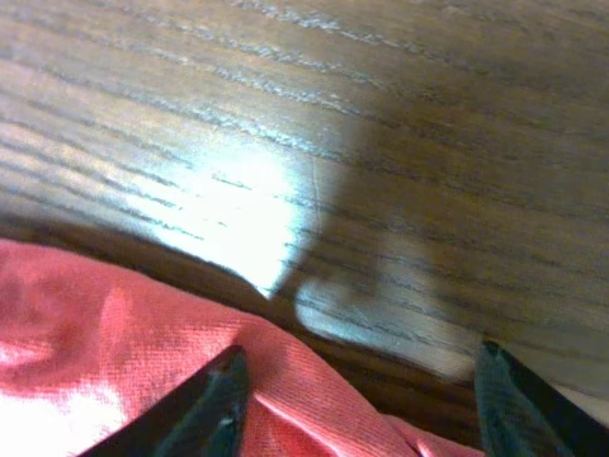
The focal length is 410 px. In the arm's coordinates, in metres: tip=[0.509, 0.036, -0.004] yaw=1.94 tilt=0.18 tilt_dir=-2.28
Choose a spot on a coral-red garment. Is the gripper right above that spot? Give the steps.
Coral-red garment: at (85, 338)
Spot straight below the gripper: (361, 359)
Error right in the image: about -0.064 m
Error up in the image: about 0.007 m
Image right, in the arm's axes = (cos(yaw), sin(yaw)) = (cos(1.94), sin(1.94)) = (-0.361, 0.933)
Image up, in the arm's axes = (-sin(yaw), cos(yaw)) = (-0.933, -0.361)
Move = error right * image right + error up * image up = -0.064 * (-0.361, 0.933) + 0.007 * (-0.933, -0.361) = (0.017, -0.062) m
New position = tip + move = (0.509, 0.036) + (0.017, -0.062) = (0.526, -0.026) m
Length of the move = sqrt(0.017^2 + (-0.062)^2) = 0.064 m
Lined up (within 0.02 m)? 0.064 >= 0.02, so no
